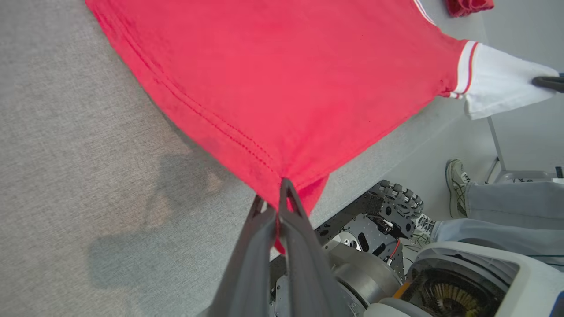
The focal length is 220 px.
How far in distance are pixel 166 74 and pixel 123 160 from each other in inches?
3.07

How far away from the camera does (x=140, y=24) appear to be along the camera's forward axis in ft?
0.558

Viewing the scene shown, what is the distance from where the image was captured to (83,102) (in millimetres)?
161

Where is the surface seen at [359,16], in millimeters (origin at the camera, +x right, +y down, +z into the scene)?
(95, -183, 263)

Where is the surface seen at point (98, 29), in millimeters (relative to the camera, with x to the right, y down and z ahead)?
(-148, -109, 166)

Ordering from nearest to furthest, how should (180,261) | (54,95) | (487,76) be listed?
1. (54,95)
2. (180,261)
3. (487,76)

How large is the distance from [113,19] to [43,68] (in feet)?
0.208

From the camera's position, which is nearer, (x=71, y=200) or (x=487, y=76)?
(x=71, y=200)

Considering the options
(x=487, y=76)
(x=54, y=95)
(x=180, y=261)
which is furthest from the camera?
(x=487, y=76)

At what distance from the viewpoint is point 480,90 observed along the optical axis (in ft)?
0.818

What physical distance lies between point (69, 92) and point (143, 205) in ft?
0.336

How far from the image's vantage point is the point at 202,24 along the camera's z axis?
0.188 metres

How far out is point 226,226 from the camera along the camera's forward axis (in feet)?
0.707

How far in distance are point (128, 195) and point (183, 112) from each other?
83mm

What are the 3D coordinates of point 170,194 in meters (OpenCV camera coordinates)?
(-0.099, 0.026, 0.189)

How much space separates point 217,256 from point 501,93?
367 millimetres

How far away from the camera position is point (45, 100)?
0.150m

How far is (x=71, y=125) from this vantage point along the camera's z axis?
0.157 meters

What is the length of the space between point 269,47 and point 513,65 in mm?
284

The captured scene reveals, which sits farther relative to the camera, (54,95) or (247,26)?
(247,26)

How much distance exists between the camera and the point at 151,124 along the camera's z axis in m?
0.182

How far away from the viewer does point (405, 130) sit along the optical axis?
334 mm

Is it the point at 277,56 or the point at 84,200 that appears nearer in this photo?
the point at 84,200
